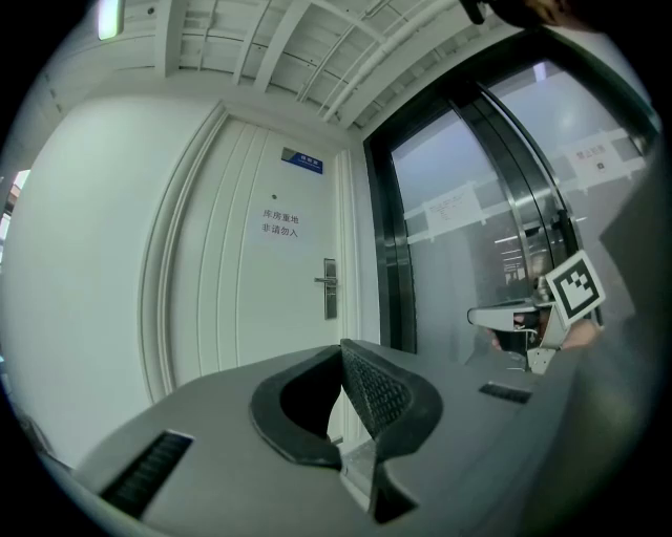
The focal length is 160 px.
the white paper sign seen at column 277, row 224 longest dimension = 25 cm.
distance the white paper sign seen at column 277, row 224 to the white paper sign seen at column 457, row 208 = 102 cm.
